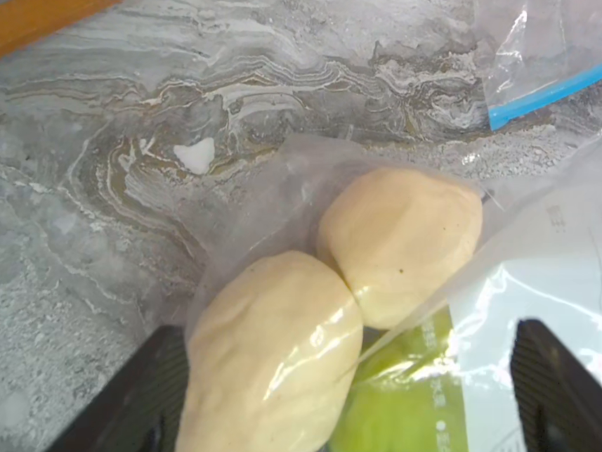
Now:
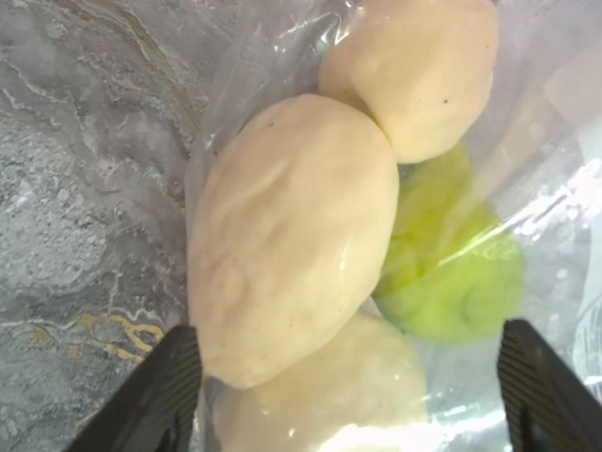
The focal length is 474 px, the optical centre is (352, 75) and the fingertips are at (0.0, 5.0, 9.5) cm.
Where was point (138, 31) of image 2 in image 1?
[184, 234]
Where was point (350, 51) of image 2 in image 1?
[331, 220]
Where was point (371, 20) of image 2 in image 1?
[347, 194]
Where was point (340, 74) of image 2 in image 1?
[324, 239]
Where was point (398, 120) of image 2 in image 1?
[362, 283]
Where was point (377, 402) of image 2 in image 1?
out of view
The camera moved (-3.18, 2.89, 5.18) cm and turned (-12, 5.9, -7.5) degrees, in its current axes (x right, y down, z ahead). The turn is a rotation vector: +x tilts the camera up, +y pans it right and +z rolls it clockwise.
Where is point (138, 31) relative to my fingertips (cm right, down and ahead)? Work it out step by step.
Same point in image 1: (184, 234)
Lens distortion: small, but non-square pixels can throw off triangulation
Estimated depth ≈ 19.4 cm
Right of the camera = (x - centre x) × depth / focal length = (138 - 352) × 19.4 / 474 = -8.8 cm
Down from the camera = (y - centre y) × depth / focal length = (31 - 75) × 19.4 / 474 = -1.8 cm
Offset = (right, down, depth) - fingertips = (-8.8, -1.8, 19.4) - (0.0, 5.0, 9.5) = (-8.8, -6.8, 9.9) cm
Between the fingers? no
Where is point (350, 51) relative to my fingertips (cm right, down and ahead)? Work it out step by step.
Same point in image 1: (331, 220)
Lens distortion: small, but non-square pixels can throw off triangulation
Estimated depth ≈ 18.1 cm
Right of the camera = (x - centre x) × depth / focal length = (350 - 352) × 18.1 / 474 = -0.1 cm
Down from the camera = (y - centre y) × depth / focal length = (51 - 75) × 18.1 / 474 = -0.9 cm
Offset = (right, down, depth) - fingertips = (-0.1, -0.9, 18.1) - (0.0, 5.0, 9.5) = (-0.1, -5.9, 8.6) cm
Between the fingers? no
